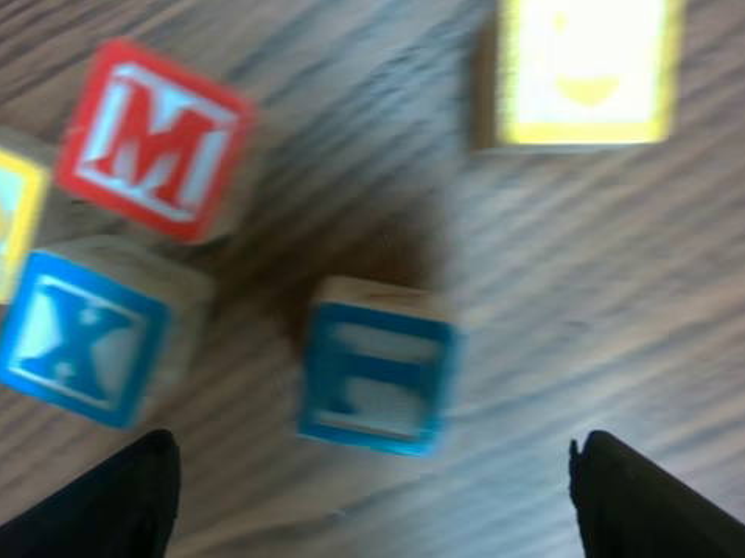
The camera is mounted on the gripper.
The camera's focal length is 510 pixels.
- If the picture were rotated 90 degrees clockwise, would the yellow block near (588,69) appear below or above the blue block near (374,372)? Format: JSON
- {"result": "below"}
- If I nudge the yellow block near (588,69) away from the blue block near (374,372), which way does it travel in the photo, right or left? Format: JSON
- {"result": "right"}
- Compared with the yellow block near (588,69), does the blue block near (374,372) have more room between it and the photo's top edge? Format: JSON
- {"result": "yes"}
- Were the photo printed and hung upside down on a wall, which of the blue block near (374,372) or the yellow block near (588,69) would be seen nearer the floor? Format: JSON
- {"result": "the yellow block"}
